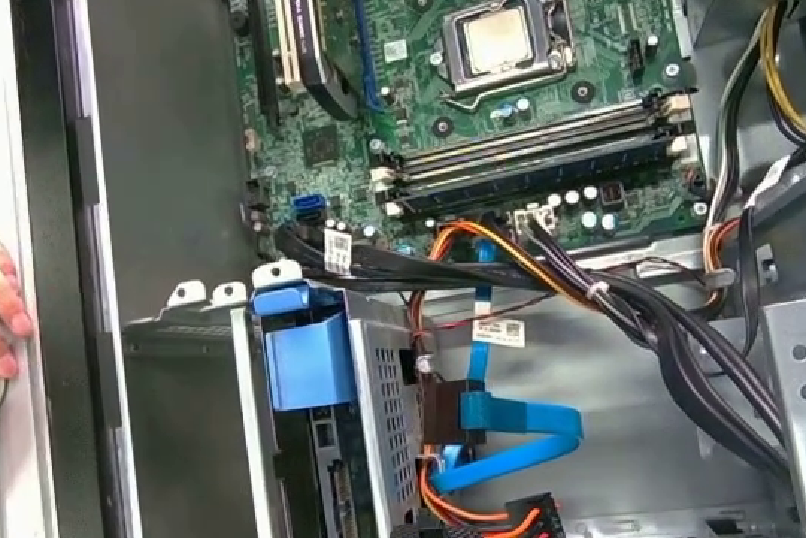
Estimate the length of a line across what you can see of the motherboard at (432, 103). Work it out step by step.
True size: about 24.8 cm
Endpoints: (243, 107), (689, 98)
Apparent size = sqrt((689 - 243)^2 + (107 - 98)^2) = 446 px
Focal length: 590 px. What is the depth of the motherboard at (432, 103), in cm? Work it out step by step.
Distance from the camera = focal length * true size / apparent size = 590 * 24.8 / 446 = 32.8 cm
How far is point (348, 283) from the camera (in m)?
0.275
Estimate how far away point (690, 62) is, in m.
0.306
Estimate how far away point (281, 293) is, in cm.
18.8
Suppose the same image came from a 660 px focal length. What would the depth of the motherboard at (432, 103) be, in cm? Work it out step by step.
Distance from the camera = focal length * true size / apparent size = 660 * 24.8 / 446 = 36.7 cm
